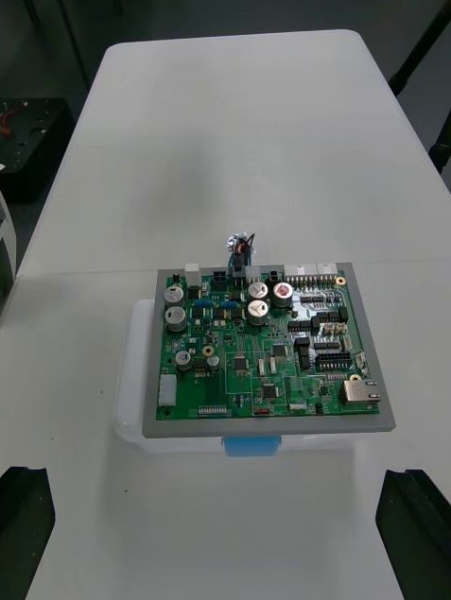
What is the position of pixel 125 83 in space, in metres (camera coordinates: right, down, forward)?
(-0.252, -0.545, 0.924)

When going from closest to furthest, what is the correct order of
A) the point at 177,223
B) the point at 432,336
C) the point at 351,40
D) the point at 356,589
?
the point at 356,589 < the point at 432,336 < the point at 177,223 < the point at 351,40

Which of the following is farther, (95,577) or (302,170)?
(302,170)

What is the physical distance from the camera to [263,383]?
30.1cm

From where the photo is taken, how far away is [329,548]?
1.147ft

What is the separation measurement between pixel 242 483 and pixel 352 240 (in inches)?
15.29

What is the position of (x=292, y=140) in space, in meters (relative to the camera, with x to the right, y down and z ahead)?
(0.135, -0.322, 0.749)

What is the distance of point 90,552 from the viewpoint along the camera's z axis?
348mm

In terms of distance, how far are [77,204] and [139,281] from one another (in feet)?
0.741

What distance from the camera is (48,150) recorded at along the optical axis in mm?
1897

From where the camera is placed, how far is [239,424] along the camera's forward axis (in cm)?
28.3

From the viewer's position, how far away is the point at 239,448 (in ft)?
1.073

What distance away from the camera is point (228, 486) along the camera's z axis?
38.3cm

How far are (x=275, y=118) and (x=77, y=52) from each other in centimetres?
203.1

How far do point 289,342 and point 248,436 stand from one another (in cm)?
8.5

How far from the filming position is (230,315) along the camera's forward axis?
1.107 feet

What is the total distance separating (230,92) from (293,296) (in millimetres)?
724

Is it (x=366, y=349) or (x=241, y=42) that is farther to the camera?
(x=241, y=42)

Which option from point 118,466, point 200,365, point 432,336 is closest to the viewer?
point 200,365

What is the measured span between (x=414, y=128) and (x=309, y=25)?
156.9 cm

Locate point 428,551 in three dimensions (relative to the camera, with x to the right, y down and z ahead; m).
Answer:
(0.042, 0.052, 0.076)

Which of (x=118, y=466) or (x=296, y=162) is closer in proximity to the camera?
(x=118, y=466)

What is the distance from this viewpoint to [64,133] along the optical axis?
6.645 ft
